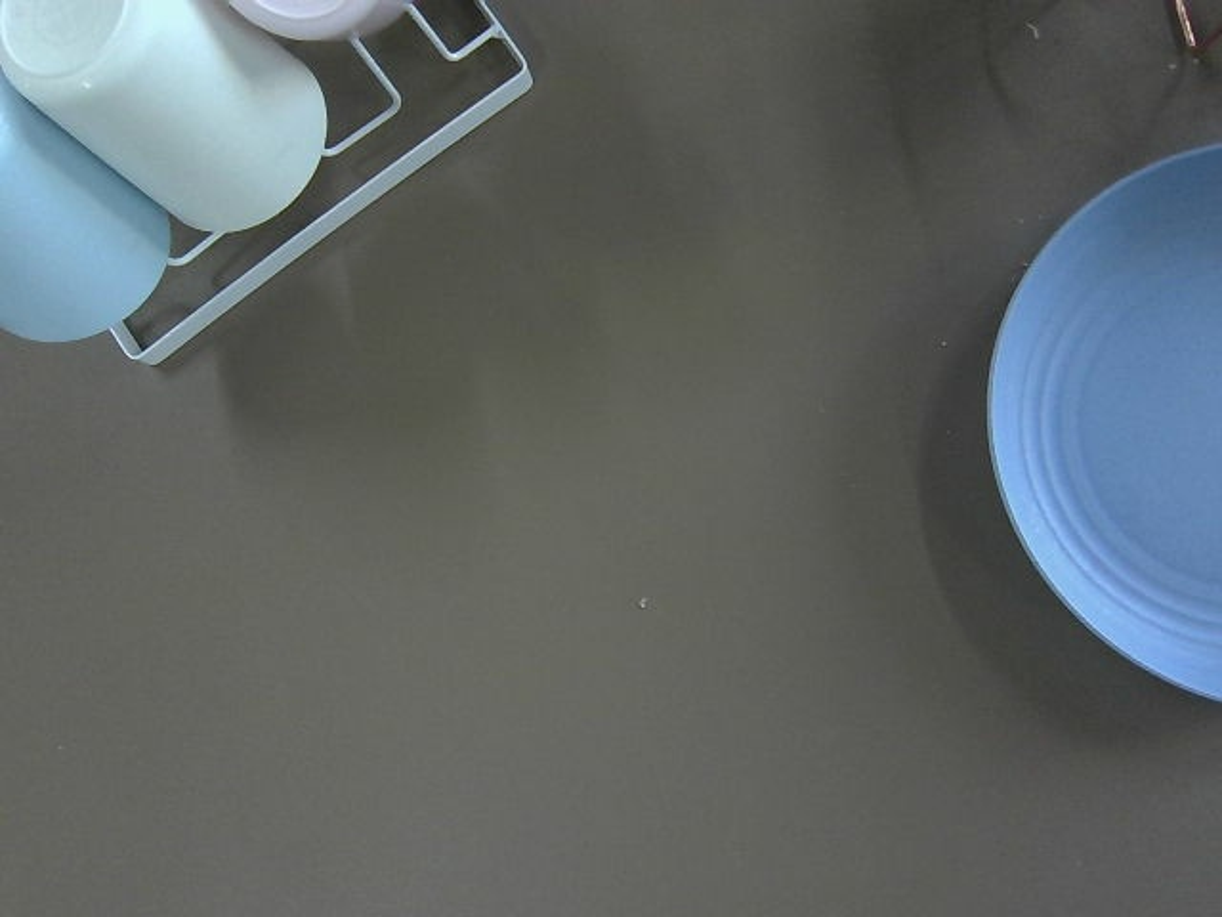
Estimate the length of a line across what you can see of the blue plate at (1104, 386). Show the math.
Actual size: about 17.7 cm
Edge pixels: (1105, 193), (1105, 639)
Size in the image = 639 - 193 = 446 px
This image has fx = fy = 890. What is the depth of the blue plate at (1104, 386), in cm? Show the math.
Depth = focal length * actual size / size in the image = 890 * 17.7 / 446 = 35.3 cm
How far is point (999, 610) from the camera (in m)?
0.372
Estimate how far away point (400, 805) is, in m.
0.390
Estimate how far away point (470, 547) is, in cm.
39.7
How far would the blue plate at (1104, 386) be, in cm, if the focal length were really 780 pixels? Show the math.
Depth = focal length * actual size / size in the image = 780 * 17.7 / 446 = 31.0 cm
